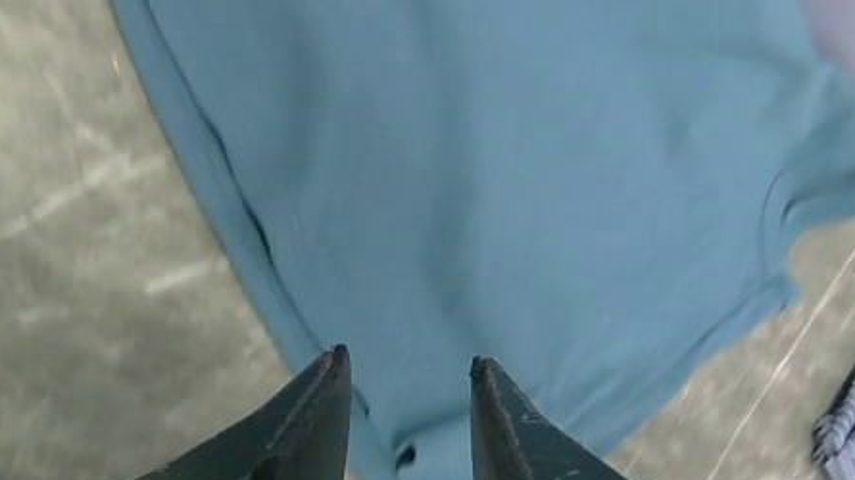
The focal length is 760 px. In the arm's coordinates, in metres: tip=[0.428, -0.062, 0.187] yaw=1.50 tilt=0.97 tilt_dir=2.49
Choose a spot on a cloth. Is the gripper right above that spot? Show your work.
Cloth: at (494, 95)
Spot straight below the gripper: (146, 285)
Error right in the image: about 0.166 m
Error up in the image: about 0.082 m
Image right, in the arm's axes = (cos(yaw), sin(yaw)) = (cos(1.50), sin(1.50)) = (0.071, 0.997)
Image up, in the arm's axes = (-sin(yaw), cos(yaw)) = (-0.997, 0.071)
Move = error right * image right + error up * image up = 0.166 * (0.071, 0.997) + 0.082 * (-0.997, 0.071) = (-0.070, 0.171) m
Target = tip + move = (0.428, -0.062) + (-0.070, 0.171) = (0.358, 0.109) m
Distance to move = sqrt((-0.070)^2 + 0.171^2) = 0.185 m
Lined up (within 0.02 m)? 0.185 >= 0.02, so no
